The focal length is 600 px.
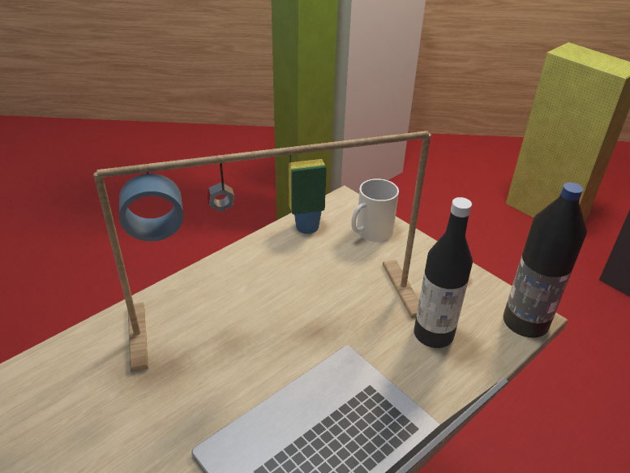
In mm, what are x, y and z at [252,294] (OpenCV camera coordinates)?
(-125, 117, 1192)

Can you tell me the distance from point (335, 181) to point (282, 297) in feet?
5.871

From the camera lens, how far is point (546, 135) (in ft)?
8.866

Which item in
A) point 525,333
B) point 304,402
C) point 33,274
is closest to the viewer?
point 304,402

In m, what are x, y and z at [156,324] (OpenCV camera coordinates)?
(-0.300, 0.167, 1.125)

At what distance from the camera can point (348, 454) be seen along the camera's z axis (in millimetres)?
909

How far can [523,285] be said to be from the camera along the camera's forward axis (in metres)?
1.065

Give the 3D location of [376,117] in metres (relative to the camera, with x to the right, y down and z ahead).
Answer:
(0.294, -0.569, 2.840)

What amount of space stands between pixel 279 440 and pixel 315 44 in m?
1.733

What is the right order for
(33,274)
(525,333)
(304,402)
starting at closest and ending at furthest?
(304,402)
(525,333)
(33,274)

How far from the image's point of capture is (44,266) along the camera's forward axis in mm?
2599

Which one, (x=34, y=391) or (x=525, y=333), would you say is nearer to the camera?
(x=34, y=391)

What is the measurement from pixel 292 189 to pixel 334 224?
1.421 ft

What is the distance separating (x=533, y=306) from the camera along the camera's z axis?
1.070 metres

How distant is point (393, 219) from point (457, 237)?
0.365 meters

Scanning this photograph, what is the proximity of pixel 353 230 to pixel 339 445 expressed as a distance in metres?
0.509

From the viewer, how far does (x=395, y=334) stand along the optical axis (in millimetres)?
1118

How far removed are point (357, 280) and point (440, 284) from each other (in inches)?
10.41

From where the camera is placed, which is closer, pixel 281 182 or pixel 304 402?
pixel 304 402

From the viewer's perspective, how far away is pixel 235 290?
1200 millimetres

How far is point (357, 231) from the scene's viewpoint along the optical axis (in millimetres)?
1307

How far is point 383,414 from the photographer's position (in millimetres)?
967

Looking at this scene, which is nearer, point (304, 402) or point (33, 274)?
point (304, 402)
